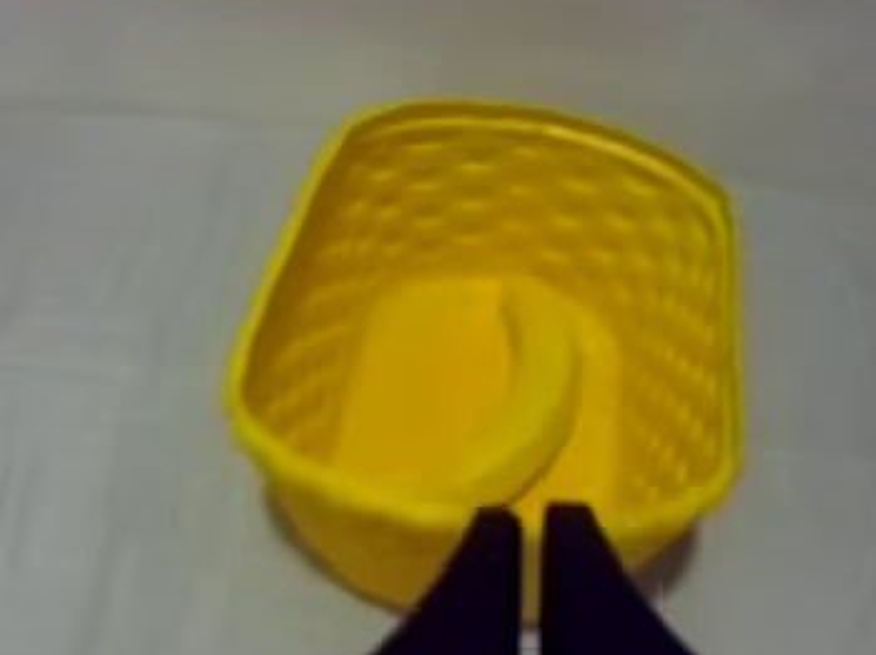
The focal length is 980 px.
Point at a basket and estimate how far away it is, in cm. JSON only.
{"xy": [485, 360], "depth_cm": 45.5}
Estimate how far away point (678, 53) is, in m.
0.52
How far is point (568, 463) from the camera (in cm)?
43.0
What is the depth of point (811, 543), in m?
0.43
